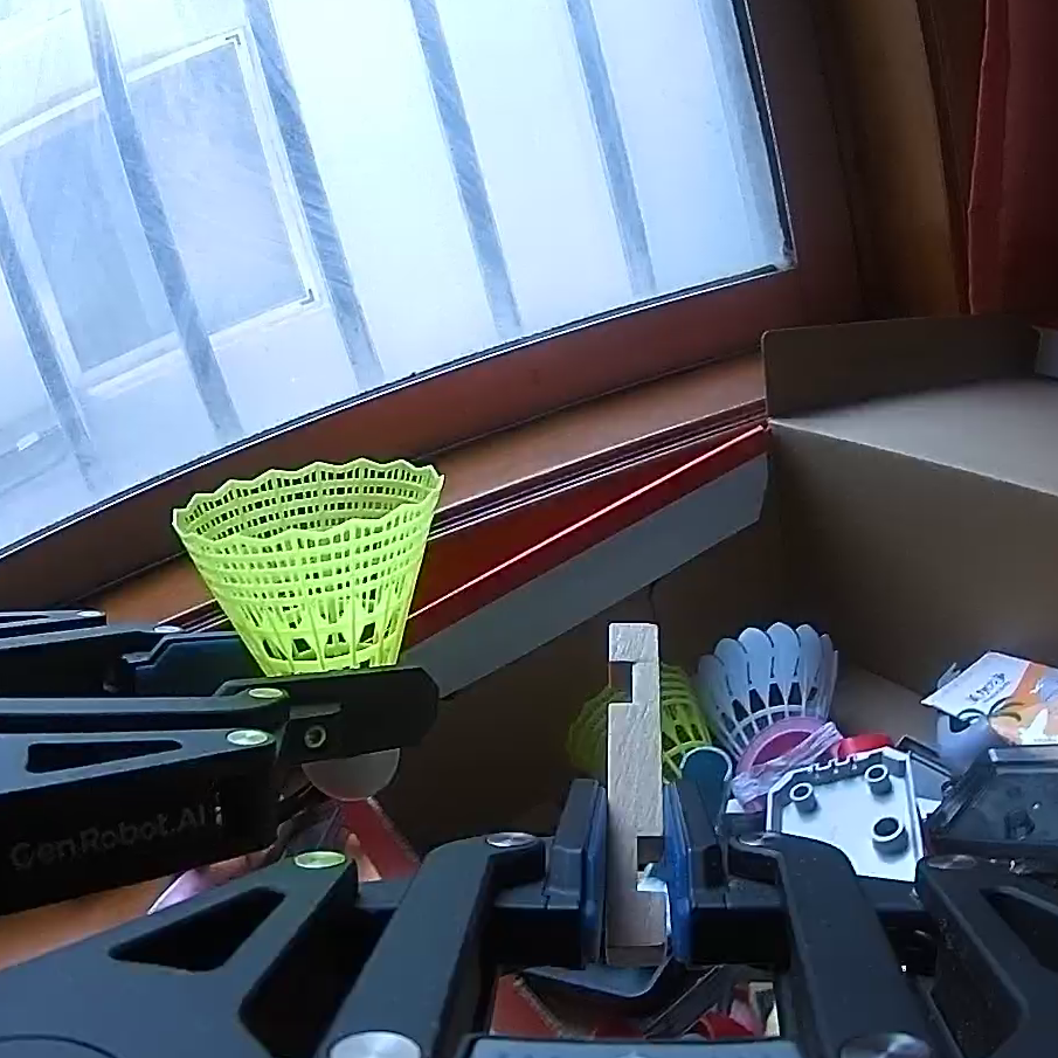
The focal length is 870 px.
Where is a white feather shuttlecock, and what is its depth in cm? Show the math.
Position in the image: (758, 677)
Endpoints: (704, 708), (836, 654)
Apparent size = √((836 − 704)² + (708 − 654)²) = 143 px
Real size ≈ 6.1 cm
Distance from the camera = focal length × real size / apparent size = 870 × 6.1 / 143 = 37.1 cm
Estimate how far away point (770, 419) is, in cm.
39.3
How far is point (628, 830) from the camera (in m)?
0.131
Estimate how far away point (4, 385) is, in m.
0.523
